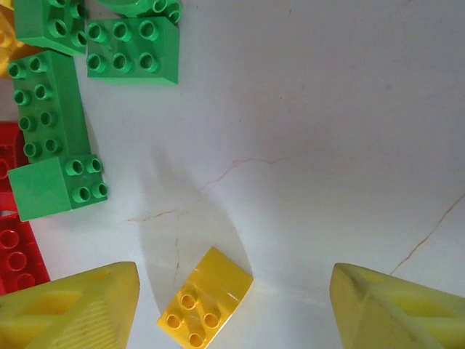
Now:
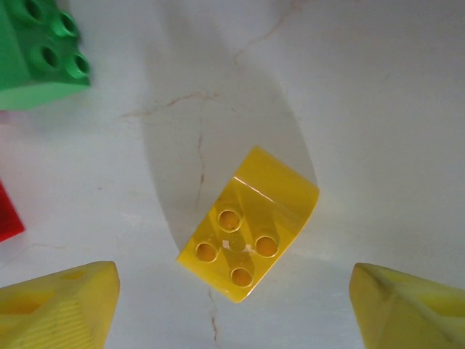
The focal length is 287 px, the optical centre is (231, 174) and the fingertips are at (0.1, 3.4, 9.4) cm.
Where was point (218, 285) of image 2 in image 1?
[182, 344]
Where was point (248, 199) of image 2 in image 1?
[203, 286]
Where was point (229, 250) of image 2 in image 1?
[189, 321]
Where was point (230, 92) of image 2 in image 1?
[196, 211]
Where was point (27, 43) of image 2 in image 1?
[72, 188]
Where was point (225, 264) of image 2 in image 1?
[187, 330]
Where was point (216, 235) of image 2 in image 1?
[181, 310]
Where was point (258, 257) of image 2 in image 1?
[206, 327]
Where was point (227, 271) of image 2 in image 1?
[187, 335]
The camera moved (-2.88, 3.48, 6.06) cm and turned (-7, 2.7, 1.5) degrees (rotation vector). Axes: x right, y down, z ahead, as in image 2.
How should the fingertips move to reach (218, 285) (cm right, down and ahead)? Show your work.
Match in image 1: (182, 344)
Lens distortion: small
Corrected for the turn = (182, 344) rotated by (7, -2.7, -1.5) degrees = (175, 302)
Disparity in x = 175 - 218 = -43 px
Pixels from centre = 175 - 231 = -56 px
Depth = (focal length * move right - pixels from centre * move ahead) / disparity = (287 * (-2.88) - (-56) * 6.06) / (-43) = (-826.56 - (-339.36)) / (-43) = -487.2 / (-43) = 11.3 cm
Right of the camera = (x - centre x) * depth / focal length = (218 - 231) * 11.3 / 287 = -0.5 cm
Down from the camera = (y - centre y) * depth / focal length = (285 - 174) * 11.3 / 287 = 4.4 cm
From the fingertips = (right, down, depth) - fingertips = (-0.5, 4.4, 11.3) - (0.1, 3.4, 9.4) = (-0.6, 1.0, 1.9) cm
Would the fingertips close on that exact spot? maybe
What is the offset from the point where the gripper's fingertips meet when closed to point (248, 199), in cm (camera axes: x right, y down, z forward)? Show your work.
Match in image 1: (203, 286)
Lens distortion: small
Corrected for the turn = (203, 286) rotated by (7, -2.7, -1.5) degrees = (193, 249)
Disparity in x = 193 - 248 = -55 px
Pixels from centre = 193 - 231 = -38 px
Depth = (focal length * move right - pixels from centre * move ahead) / disparity = (287 * (-2.88) - (-38) * 6.06) / (-55) = (-826.56 - (-230.28)) / (-55) = -596.28 / (-55) = 10.8 cm
Right of the camera = (x - centre x) * depth / focal length = (248 - 231) * 10.8 / 287 = 0.6 cm
Down from the camera = (y - centre y) * depth / focal length = (199 - 174) * 10.8 / 287 = 0.9 cm
From the fingertips = (right, down, depth) - fingertips = (0.6, 0.9, 10.8) - (0.1, 3.4, 9.4) = (0.5, -2.5, 1.4) cm
Would the fingertips close on that exact spot? no
